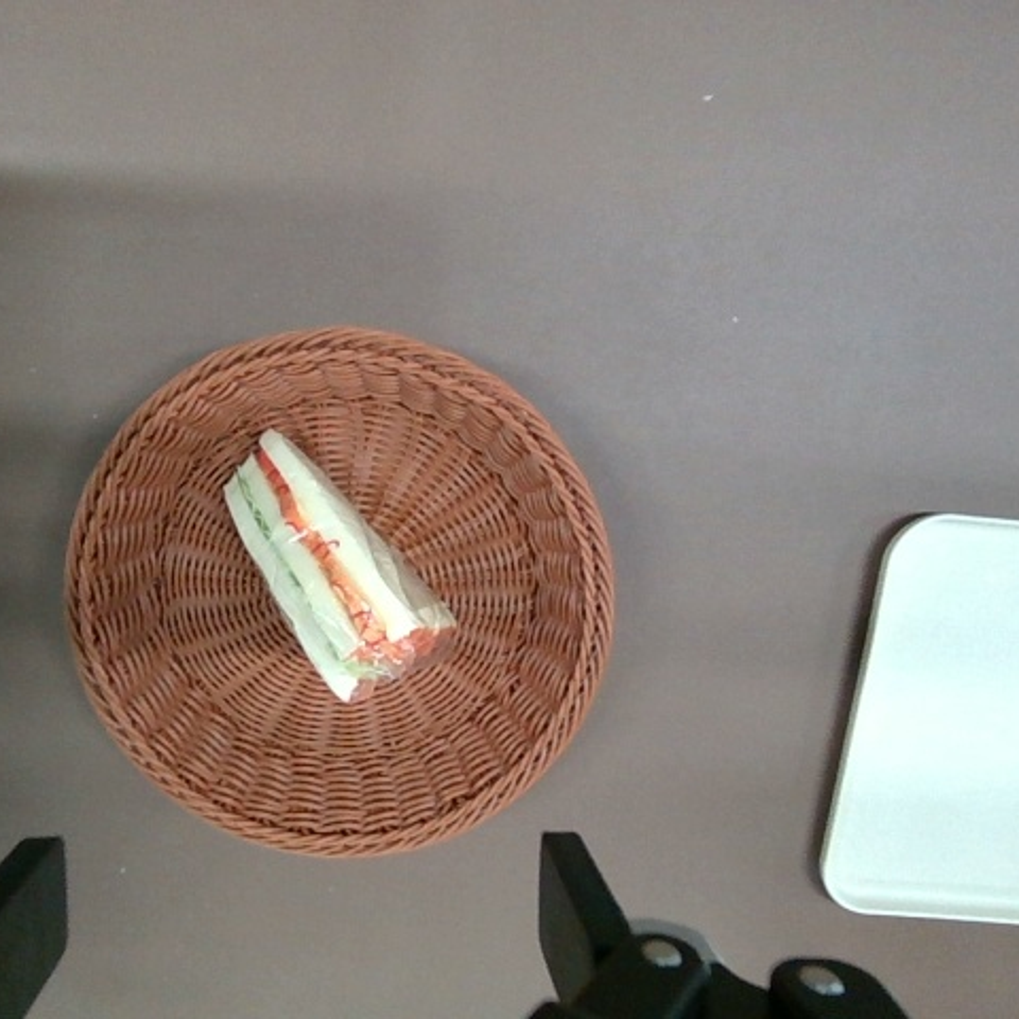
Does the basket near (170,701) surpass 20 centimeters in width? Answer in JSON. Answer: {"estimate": true}
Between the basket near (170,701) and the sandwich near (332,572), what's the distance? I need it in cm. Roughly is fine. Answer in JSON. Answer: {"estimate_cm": 16}
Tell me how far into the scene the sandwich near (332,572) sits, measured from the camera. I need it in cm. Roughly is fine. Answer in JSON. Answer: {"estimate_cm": 38}
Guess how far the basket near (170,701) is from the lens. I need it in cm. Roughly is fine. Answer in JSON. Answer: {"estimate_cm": 47}
